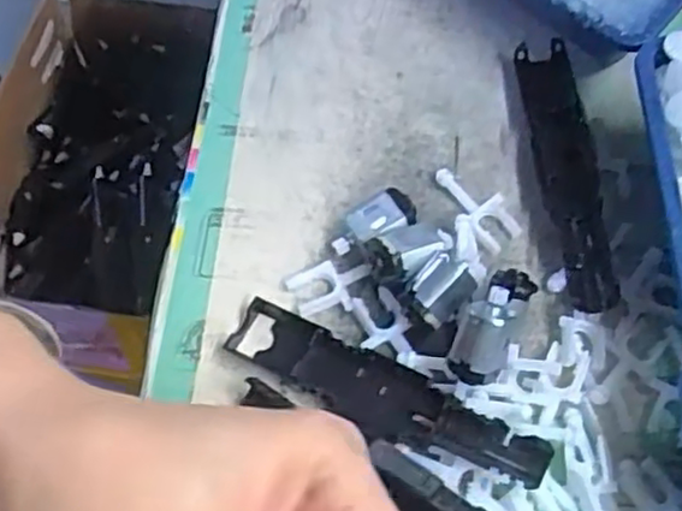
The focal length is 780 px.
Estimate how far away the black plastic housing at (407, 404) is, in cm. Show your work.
Edge pixels: (236, 329), (541, 481)
Actual size ≈ 11.9 cm
Size in pixels = √((541 - 236)² + (481 - 329)²) = 341 px
Distance from the camera = focal length · actual size / size in pixels = 780 · 11.9 / 341 = 27.2 cm
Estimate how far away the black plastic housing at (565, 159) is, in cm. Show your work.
Edge pixels: (552, 39), (606, 311)
Actual size ≈ 11.1 cm
Size in pixels = √((606 - 552)² + (311 - 39)²) = 277 px
Distance from the camera = focal length · actual size / size in pixels = 780 · 11.1 / 277 = 31.3 cm
